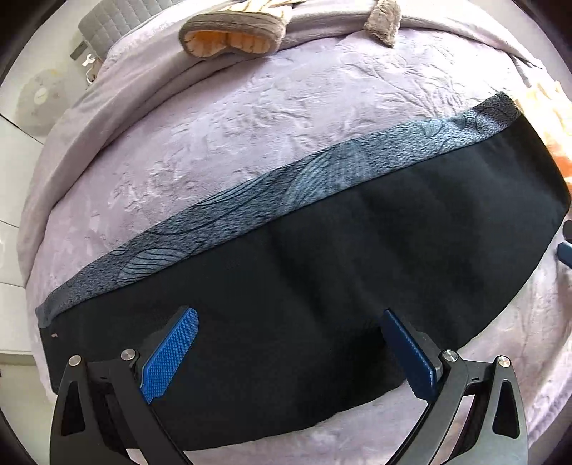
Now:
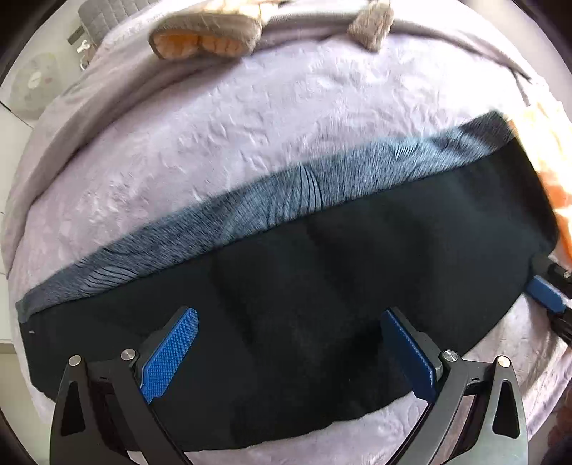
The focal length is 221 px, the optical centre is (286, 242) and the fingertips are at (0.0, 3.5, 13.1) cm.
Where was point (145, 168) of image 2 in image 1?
[188, 153]
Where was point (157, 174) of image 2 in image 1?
[203, 157]
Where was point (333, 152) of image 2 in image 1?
[373, 131]
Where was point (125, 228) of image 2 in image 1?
[168, 212]
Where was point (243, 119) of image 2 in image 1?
[286, 105]
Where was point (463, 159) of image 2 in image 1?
[481, 135]
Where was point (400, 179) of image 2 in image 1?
[433, 152]
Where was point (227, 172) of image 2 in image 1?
[277, 152]
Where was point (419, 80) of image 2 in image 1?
[434, 69]
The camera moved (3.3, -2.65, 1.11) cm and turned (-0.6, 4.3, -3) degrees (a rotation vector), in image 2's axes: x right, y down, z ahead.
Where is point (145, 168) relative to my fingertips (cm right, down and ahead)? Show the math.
In image 1: (188, 153)
Lens distortion: too large to triangulate
Estimated depth ≈ 19.4 cm
Right of the camera ≈ -15.3 cm
Down from the camera ≈ -8.0 cm
From the fingertips = (right, down, depth) − fingertips = (-15.3, -8.0, 19.4) − (0.0, 3.5, 13.1) = (-15.3, -11.5, 6.3) cm
Between the fingers? no
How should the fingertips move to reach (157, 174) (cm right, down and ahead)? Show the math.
In image 1: (203, 157)
Lens distortion: too large to triangulate
Estimated depth ≈ 18.8 cm
Right of the camera ≈ -13.0 cm
Down from the camera ≈ -6.9 cm
From the fingertips = (right, down, depth) − fingertips = (-13.0, -6.9, 18.8) − (0.0, 3.5, 13.1) = (-13.0, -10.4, 5.7) cm
Between the fingers? no
